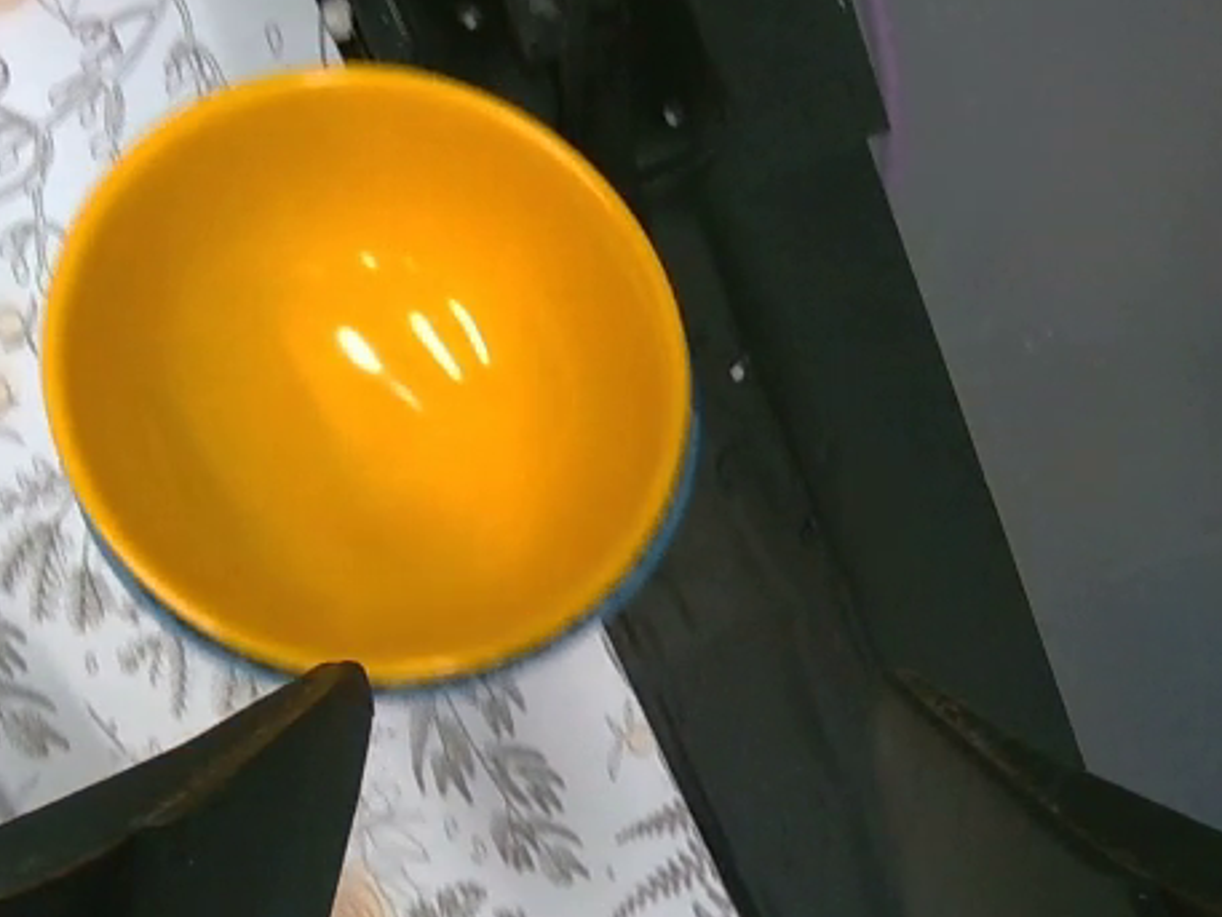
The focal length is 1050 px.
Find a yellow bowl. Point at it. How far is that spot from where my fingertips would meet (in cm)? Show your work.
Where the fingertips would meet: pixel (616, 692), depth ≈ 14.9 cm
Yellow bowl: pixel (364, 356), depth ≈ 21.5 cm
Ahead = object depth - fingertip depth = 21.5 - 14.9 = 6.6 cm
Right of the fingertips ≈ -5.2 cm
Down from the fingertips ≈ -6.1 cm
Total distance = √(ahead² + right² + down²) = √(6.6² + (-5.2)² + (-6.1)²) = 10.4 cm
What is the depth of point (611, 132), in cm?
27.1
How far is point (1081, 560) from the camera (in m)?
0.33
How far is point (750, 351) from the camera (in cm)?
29.3
